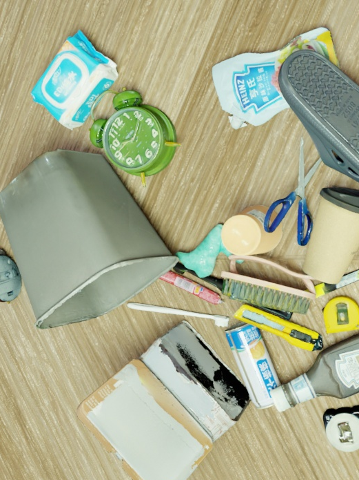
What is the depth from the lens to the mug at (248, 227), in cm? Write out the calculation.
Edges: (221, 232), (282, 231)
Physical size parallel to the image plane ≈ 9.2 cm
Size in pixels = √((282 − 221)² + (232 − 231)²) = 61 px
Focal length ≈ 630 px
Depth = focal length × physical size ÷ size in pixels = 630 × 9.2 ÷ 61 = 95.0 cm
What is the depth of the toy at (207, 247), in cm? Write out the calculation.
Edges: (177, 257), (223, 225)
Physical size parallel to the image plane ≈ 9.0 cm
Size in pixels = √((223 − 177)² + (257 − 225)²) = 56 px
Depth = focal length × physical size ÷ size in pixels = 630 × 9.0 ÷ 56 = 101.2 cm
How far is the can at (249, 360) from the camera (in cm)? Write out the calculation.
Edges: (239, 323), (271, 406)
Physical size parallel to the image plane ≈ 14.1 cm
Size in pixels = √((271 − 239)² + (406 − 323)²) = 89 px
Depth = focal length × physical size ÷ size in pixels = 630 × 14.1 ÷ 89 = 99.8 cm
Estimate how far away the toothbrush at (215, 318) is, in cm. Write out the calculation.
Edges: (127, 307), (229, 322)
Physical size parallel to the image plane ≈ 17.1 cm
Size in pixels = √((229 − 127)² + (322 − 307)²) = 103 px
Depth = focal length × physical size ÷ size in pixels = 630 × 17.1 ÷ 103 = 104.6 cm
